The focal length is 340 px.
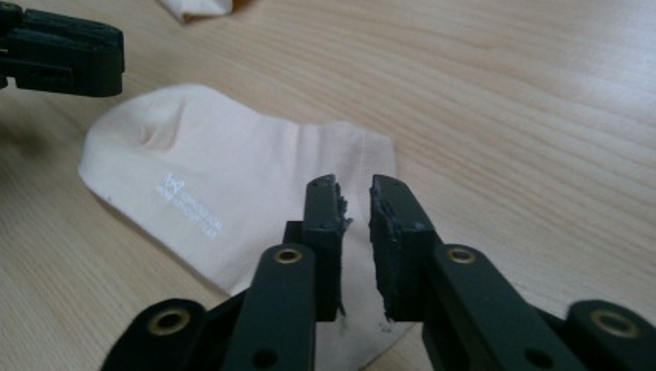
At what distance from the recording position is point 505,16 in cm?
18.6

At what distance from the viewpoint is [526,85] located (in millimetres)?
159

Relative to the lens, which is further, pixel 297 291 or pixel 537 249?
pixel 537 249

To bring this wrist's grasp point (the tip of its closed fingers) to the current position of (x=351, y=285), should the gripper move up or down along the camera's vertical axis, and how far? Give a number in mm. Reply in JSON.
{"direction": "down", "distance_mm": 24}

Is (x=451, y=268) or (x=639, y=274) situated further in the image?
(x=639, y=274)

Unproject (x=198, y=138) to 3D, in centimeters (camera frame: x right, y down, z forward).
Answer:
(-6.6, -2.5, 17.4)

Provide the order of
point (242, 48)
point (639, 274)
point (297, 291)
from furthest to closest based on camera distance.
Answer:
point (242, 48)
point (639, 274)
point (297, 291)

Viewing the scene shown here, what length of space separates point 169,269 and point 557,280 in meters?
0.150

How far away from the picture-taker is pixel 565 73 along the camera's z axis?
0.521 feet

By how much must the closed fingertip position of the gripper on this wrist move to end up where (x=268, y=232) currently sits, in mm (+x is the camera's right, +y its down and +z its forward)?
(-32, 10, 21)

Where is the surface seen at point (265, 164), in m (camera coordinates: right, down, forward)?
(-0.029, -0.010, 0.160)

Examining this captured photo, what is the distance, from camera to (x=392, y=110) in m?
0.166

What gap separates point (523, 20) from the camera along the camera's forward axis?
181 mm

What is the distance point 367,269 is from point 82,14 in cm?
31.2

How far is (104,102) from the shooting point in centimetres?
20.7

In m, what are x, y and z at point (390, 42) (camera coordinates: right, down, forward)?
(0.037, -0.082, 0.191)

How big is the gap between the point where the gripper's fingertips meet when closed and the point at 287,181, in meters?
0.051

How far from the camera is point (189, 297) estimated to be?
0.135m

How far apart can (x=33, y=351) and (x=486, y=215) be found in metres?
0.189

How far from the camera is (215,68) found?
20.6cm

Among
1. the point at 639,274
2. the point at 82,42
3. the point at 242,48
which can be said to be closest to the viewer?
the point at 639,274

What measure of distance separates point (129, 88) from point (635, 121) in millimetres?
266

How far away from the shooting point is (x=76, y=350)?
13.1 cm

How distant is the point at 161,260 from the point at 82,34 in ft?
0.379

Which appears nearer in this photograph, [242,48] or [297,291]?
[297,291]

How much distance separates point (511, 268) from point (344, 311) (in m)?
0.064

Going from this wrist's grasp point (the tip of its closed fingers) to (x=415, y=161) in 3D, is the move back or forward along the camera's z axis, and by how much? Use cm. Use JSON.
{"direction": "forward", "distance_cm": 3.7}
